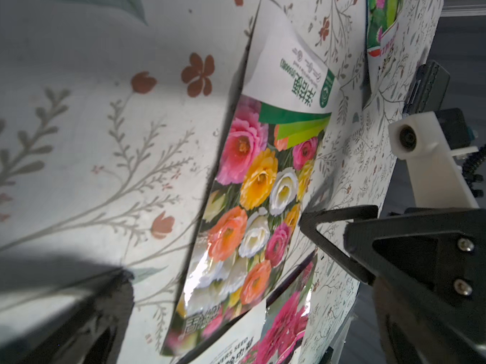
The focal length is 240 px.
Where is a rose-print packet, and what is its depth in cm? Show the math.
Position in the image: (285, 108)
Opposite edges: (219, 328), (302, 39)
Size in pixels = sqrt((302 - 219)^2 + (328 - 39)^2) = 301 px
Actual size ≈ 18.0 cm
Depth = focal length * actual size / size in pixels = 240 * 18.0 / 301 = 14.4 cm
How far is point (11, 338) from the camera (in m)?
0.07
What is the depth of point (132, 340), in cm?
10.6
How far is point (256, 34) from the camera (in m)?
0.12
